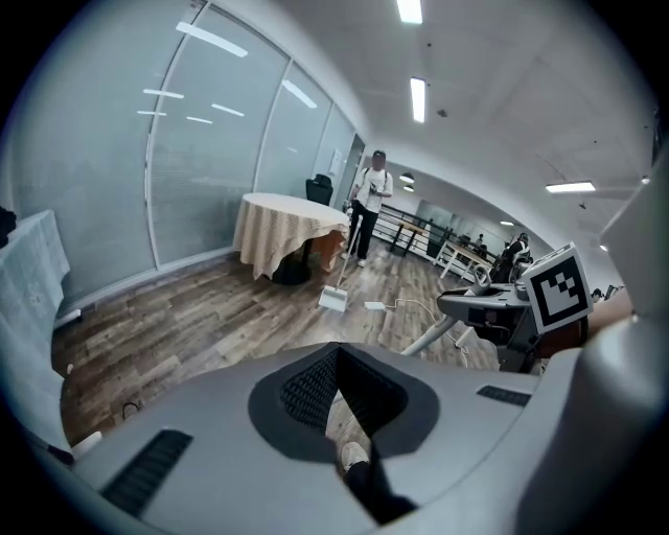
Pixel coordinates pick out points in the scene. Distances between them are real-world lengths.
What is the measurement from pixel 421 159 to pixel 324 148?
8.602ft

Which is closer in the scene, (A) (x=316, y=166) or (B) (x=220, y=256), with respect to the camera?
(B) (x=220, y=256)

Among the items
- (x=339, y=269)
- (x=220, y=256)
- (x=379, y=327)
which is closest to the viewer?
(x=379, y=327)

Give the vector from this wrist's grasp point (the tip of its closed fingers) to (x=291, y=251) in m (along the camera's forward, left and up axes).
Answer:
(0.994, 0.337, 0.150)

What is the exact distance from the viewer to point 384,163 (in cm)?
185.4

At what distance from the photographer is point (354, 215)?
2.26 meters

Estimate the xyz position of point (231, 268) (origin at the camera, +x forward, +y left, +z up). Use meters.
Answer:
(1.440, 1.077, -0.034)

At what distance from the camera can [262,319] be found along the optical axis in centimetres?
106.1

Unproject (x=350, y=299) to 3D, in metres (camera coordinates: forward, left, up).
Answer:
(1.595, -0.139, -0.357)

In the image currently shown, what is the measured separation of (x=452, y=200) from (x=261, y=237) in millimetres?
5423

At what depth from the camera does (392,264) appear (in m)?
2.88

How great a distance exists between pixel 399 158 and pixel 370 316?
4.04 m

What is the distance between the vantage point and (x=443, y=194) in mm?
4153

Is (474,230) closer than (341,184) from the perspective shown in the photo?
No

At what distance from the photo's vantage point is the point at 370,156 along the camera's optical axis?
12.299ft

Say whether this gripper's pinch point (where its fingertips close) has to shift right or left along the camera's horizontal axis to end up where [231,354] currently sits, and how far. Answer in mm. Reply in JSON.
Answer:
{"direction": "left", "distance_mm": 627}

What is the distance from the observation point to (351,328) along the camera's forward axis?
4.076 ft

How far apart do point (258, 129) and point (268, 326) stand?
187.3cm

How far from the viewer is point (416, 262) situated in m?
3.56

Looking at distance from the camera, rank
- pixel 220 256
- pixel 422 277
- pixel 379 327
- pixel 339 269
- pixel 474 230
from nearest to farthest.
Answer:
pixel 379 327 < pixel 220 256 < pixel 339 269 < pixel 422 277 < pixel 474 230

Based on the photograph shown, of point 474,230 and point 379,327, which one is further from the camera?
point 474,230

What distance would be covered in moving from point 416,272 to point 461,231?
9.720ft

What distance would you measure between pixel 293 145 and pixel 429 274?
3361mm

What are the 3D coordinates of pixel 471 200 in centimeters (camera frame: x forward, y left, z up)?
(375.3, -410.4, 197.4)

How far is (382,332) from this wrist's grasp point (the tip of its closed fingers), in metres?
1.35

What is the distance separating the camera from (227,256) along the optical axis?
1580 mm

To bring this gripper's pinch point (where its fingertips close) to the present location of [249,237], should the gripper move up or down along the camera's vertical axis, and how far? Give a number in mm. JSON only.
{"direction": "up", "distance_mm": 254}
